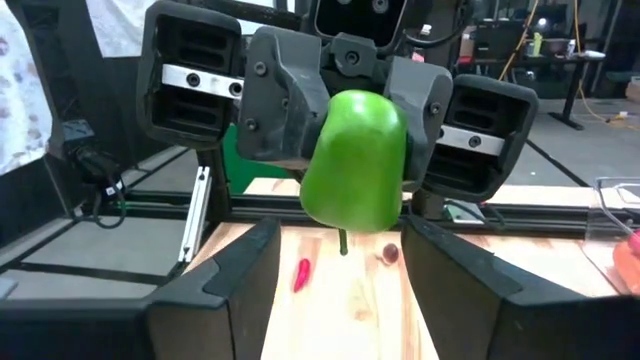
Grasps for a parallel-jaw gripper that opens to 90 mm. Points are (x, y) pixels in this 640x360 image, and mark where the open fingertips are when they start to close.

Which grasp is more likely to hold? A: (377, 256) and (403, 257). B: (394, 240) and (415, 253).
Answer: A

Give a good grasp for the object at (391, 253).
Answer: [[379, 250], [401, 263]]

